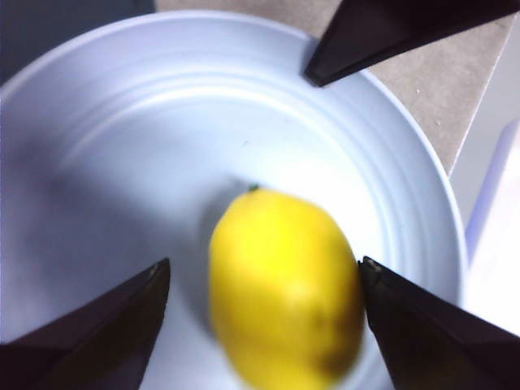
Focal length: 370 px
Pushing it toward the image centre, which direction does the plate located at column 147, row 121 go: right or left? Right.
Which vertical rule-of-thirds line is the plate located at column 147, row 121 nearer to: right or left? Left.
